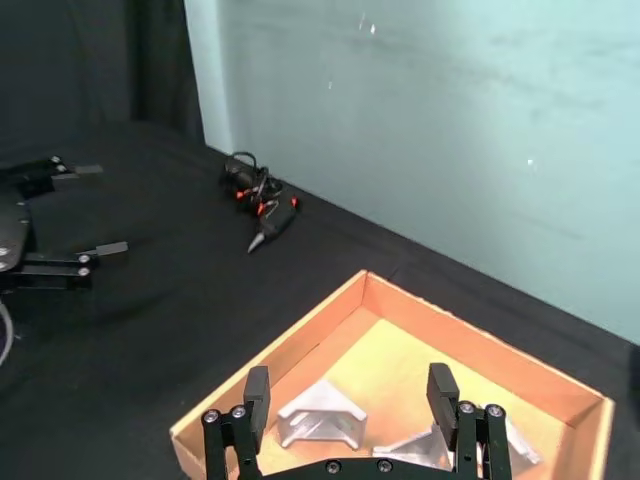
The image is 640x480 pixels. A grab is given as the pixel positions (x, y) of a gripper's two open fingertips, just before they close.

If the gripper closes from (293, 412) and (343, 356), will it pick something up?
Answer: No

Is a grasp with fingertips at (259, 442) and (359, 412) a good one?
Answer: Yes

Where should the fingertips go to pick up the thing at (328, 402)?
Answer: [[268, 423], [371, 449]]

